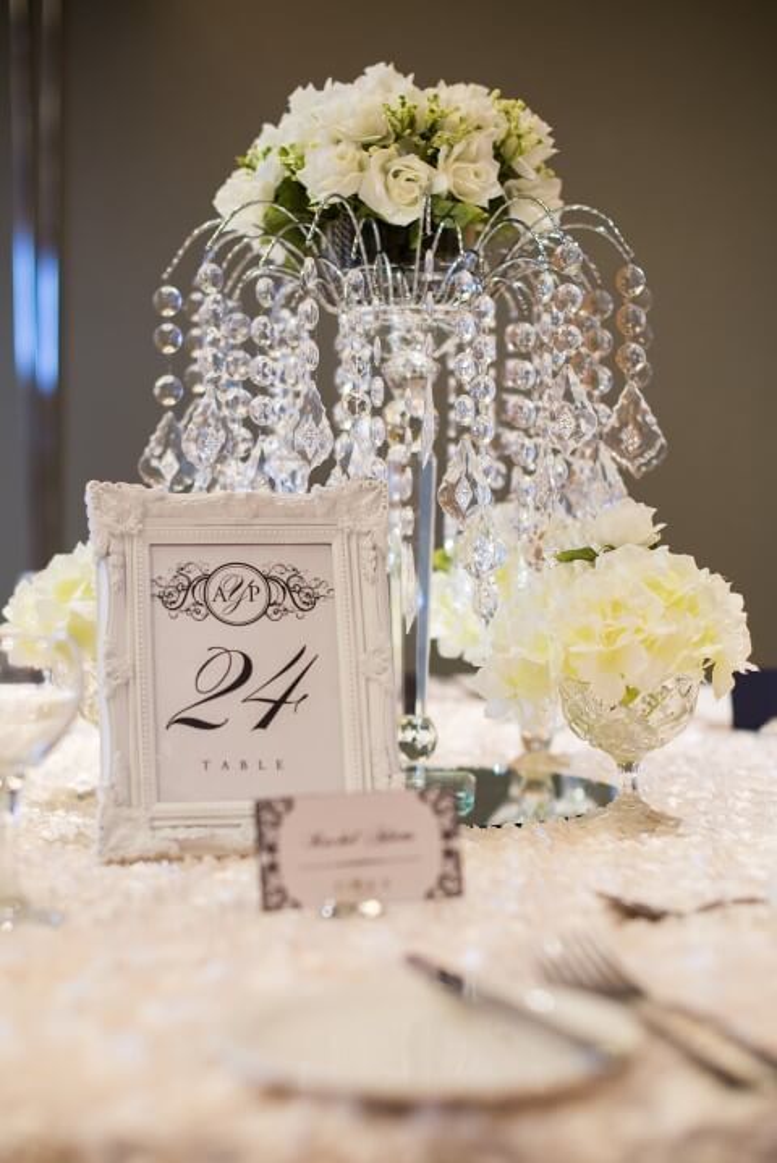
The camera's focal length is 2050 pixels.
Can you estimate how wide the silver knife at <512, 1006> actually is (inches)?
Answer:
My estimate is 0.6 inches.
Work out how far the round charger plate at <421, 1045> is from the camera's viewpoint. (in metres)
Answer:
I'd estimate 0.883 metres.
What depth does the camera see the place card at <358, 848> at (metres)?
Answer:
About 1.049 metres from the camera.
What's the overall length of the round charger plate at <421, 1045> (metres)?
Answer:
It's 0.174 metres long.
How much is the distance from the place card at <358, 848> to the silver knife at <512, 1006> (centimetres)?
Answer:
Close to 16.6 centimetres.
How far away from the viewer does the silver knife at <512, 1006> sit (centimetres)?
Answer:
Depth: 90.8 centimetres.
